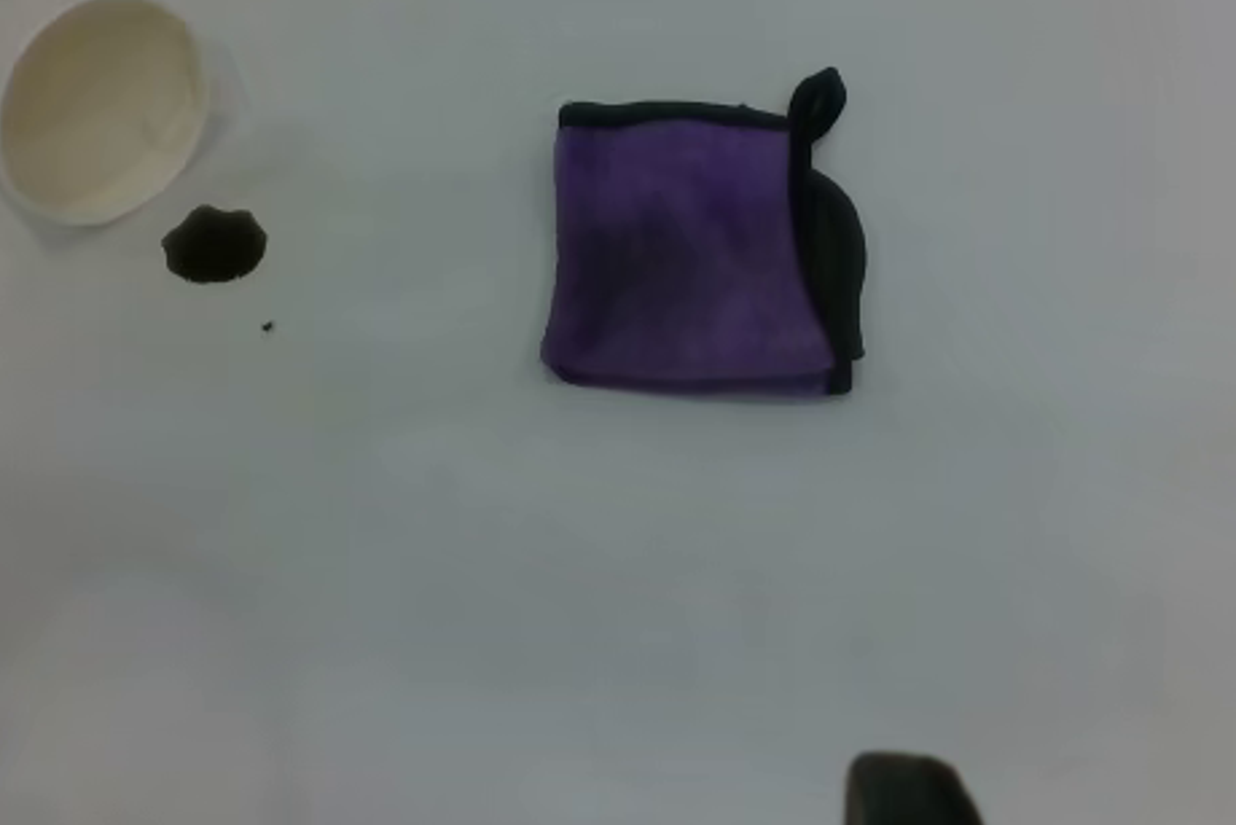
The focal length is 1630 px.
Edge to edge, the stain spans four centimetres.
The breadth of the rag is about eleven centimetres.
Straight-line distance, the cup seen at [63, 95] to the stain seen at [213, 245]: eight centimetres.
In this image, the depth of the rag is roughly fifty-eight centimetres.
